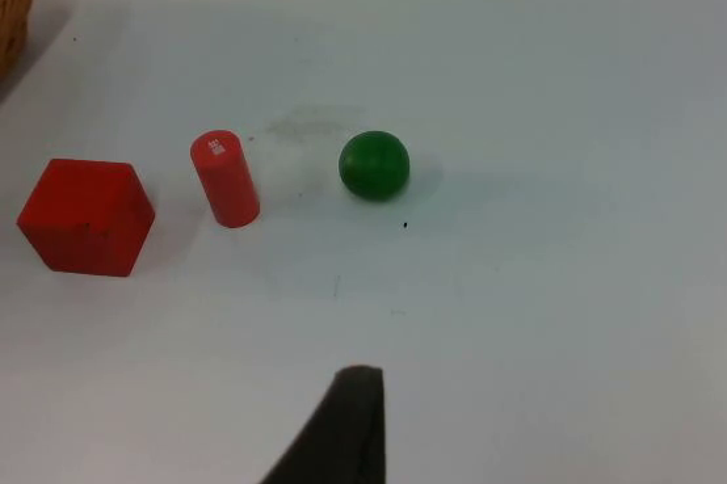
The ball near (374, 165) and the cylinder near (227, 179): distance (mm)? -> About 86 mm.
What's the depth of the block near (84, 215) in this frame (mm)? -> About 438 mm.
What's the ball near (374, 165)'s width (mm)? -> About 43 mm.
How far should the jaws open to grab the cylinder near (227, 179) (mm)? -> About 28 mm.
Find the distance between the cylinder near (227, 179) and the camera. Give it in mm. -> About 459 mm.
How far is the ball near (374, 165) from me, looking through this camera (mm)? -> About 480 mm.
